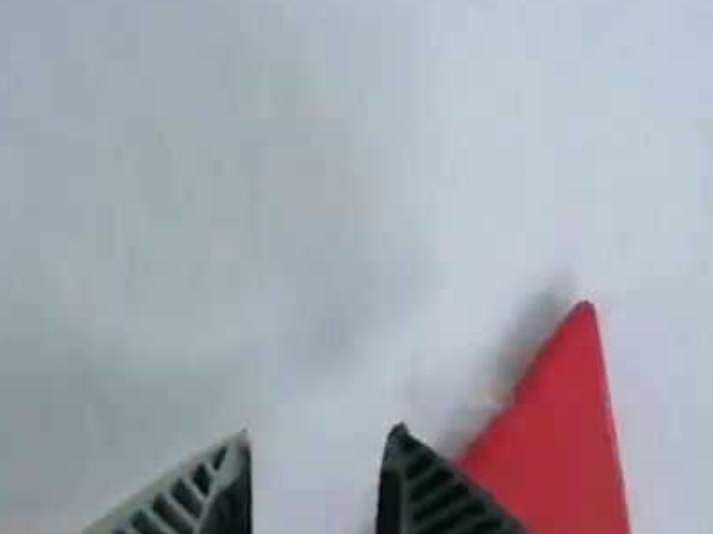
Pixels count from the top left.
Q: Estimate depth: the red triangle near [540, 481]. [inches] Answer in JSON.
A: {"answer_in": 6.5}
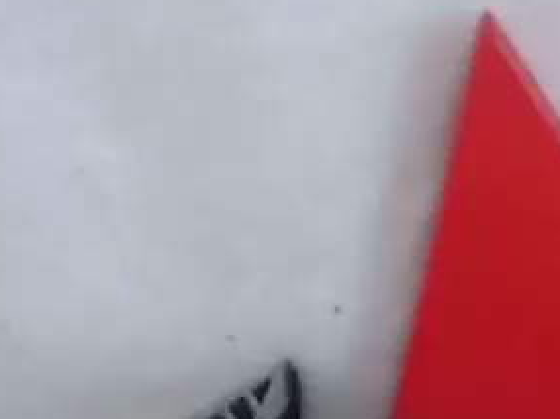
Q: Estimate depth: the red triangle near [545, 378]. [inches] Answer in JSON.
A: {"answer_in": 4.4}
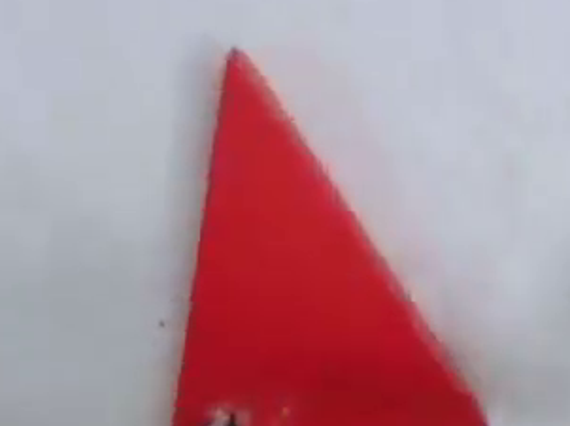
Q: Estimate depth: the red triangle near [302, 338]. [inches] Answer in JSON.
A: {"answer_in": 5.4}
